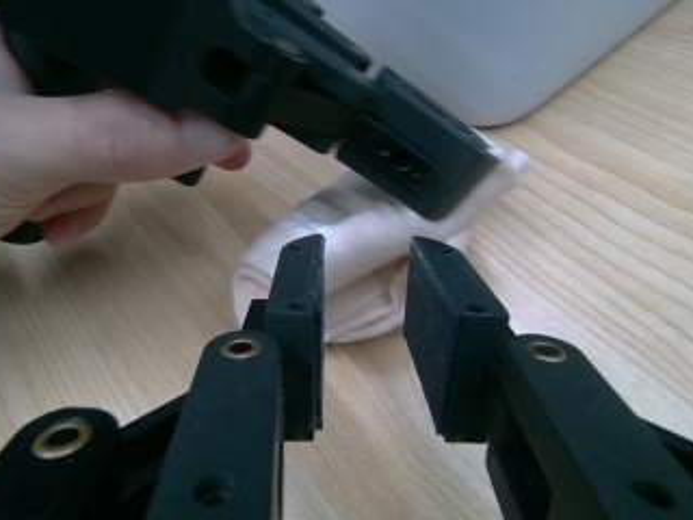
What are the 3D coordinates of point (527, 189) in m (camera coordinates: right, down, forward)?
(0.069, -0.027, 0.181)

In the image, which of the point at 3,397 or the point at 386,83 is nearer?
the point at 386,83

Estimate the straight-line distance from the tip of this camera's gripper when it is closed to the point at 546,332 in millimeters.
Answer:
68

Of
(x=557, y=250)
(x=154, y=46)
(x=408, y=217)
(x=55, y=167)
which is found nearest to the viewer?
(x=154, y=46)

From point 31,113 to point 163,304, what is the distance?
80 millimetres

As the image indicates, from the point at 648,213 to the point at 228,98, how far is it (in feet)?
0.501

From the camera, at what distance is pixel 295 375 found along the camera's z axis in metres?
0.074

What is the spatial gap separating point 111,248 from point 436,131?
5.33 inches

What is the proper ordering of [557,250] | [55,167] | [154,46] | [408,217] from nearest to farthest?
[154,46], [55,167], [408,217], [557,250]

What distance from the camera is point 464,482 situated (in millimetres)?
124

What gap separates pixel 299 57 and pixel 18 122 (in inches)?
2.60

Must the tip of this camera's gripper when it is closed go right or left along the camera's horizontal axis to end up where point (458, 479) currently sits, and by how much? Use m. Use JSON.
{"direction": "right", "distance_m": 0.025}

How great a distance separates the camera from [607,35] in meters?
0.209

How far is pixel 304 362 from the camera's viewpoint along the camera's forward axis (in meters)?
0.074

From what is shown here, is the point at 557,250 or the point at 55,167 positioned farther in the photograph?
the point at 557,250

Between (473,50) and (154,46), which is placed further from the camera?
(473,50)

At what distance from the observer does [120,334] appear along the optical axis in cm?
16.0

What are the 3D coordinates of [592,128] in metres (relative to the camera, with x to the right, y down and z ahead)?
(0.102, -0.054, 0.198)

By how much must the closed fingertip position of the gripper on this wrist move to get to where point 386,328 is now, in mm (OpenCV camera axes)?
(8, 15, 34)

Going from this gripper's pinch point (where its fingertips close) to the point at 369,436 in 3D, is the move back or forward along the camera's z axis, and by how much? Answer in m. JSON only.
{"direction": "forward", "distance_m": 0.020}

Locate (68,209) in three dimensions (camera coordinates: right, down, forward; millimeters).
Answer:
(-88, -16, 146)

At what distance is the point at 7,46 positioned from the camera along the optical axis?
107 millimetres

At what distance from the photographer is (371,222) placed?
0.128 meters

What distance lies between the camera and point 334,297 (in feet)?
0.440

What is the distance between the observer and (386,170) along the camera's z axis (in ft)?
0.397

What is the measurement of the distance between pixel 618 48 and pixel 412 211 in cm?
17.1

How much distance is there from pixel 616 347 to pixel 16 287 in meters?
0.211
